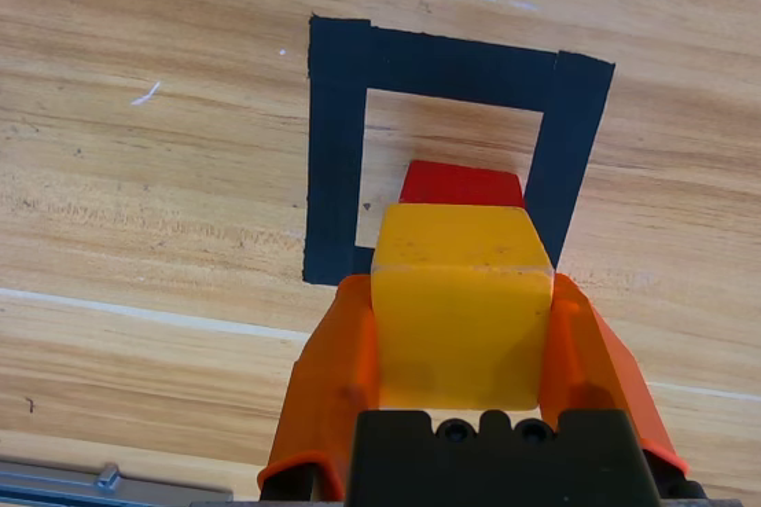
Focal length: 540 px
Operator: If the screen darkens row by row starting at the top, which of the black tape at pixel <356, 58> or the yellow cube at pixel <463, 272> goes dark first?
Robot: the black tape
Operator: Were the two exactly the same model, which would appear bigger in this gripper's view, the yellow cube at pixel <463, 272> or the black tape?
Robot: the yellow cube
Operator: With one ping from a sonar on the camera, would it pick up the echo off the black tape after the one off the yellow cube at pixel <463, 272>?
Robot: yes
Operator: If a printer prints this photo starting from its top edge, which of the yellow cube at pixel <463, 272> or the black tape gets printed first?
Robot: the black tape
